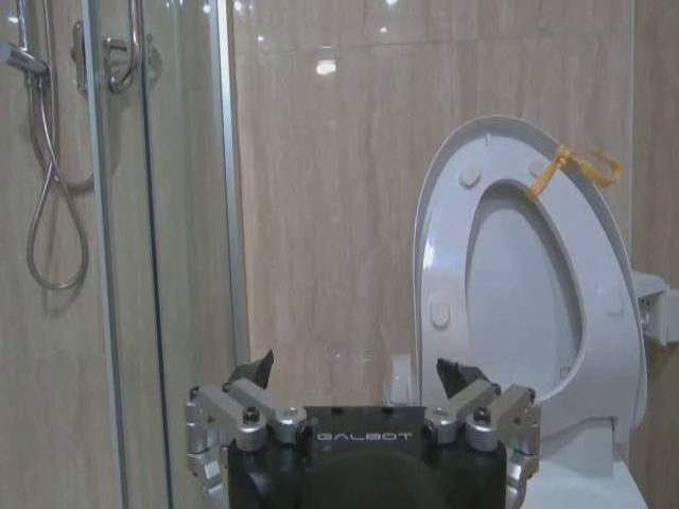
Farther one, point [206, 145] or point [629, 295]? Answer in JSON. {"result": "point [206, 145]"}
From the camera's point of view, is point [603, 390] more than 130 cm away? Answer in JSON. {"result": false}
Tell me the distance from the viewpoint to point [148, 183]. [centimetres] Answer in JSON. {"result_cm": 65.1}
What depth does the camera see point [158, 393] at (centimetres)? Answer in JSON. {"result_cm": 60.7}
Distance from point [206, 145] to point [629, 295] (centimetres)? Answer in JSON. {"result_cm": 94.4}
